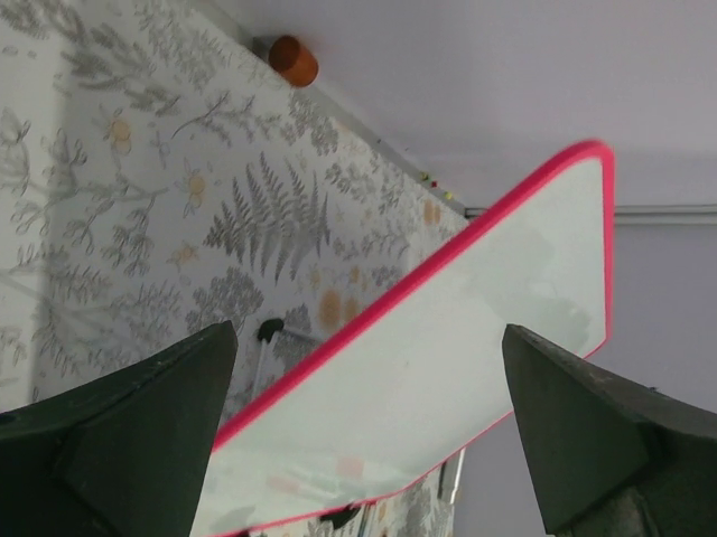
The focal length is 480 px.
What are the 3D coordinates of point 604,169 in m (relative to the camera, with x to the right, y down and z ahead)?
(0.097, -0.039, 0.187)

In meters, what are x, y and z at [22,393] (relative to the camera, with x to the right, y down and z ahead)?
(-0.153, 0.057, 0.221)

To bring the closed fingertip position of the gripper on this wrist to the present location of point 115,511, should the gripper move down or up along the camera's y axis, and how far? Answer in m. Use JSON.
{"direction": "down", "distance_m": 0.022}

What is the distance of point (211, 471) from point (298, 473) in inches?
3.35

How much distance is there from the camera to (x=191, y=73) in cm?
30.2

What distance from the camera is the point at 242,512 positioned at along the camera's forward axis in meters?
0.289

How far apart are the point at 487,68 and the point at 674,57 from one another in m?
0.135

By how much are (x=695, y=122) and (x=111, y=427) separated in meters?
0.553

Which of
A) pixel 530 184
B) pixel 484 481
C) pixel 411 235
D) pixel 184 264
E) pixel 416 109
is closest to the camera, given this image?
pixel 530 184

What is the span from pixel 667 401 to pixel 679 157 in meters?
0.587

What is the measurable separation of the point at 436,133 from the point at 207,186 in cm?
31.5

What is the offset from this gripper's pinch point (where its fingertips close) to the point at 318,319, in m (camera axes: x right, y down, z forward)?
(-0.039, 0.026, 0.294)

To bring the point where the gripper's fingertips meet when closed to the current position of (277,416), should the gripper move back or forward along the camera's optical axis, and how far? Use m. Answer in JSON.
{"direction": "forward", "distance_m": 0.056}

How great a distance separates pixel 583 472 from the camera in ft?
0.294

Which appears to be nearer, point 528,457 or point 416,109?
point 528,457

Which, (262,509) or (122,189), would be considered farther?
(262,509)

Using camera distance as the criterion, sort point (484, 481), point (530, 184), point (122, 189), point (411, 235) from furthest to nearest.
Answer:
point (484, 481)
point (411, 235)
point (122, 189)
point (530, 184)

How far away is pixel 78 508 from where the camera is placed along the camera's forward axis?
2.89 inches

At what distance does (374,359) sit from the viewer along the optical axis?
0.692 ft

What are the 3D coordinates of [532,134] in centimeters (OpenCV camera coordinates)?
(19.1, -14.7, 52.3)

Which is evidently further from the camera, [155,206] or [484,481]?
[484,481]

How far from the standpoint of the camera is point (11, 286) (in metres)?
0.216

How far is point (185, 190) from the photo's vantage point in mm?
301

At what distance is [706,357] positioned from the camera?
747mm

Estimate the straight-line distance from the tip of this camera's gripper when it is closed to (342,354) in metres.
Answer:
0.045

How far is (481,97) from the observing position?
17.58 inches

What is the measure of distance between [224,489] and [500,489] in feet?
2.502
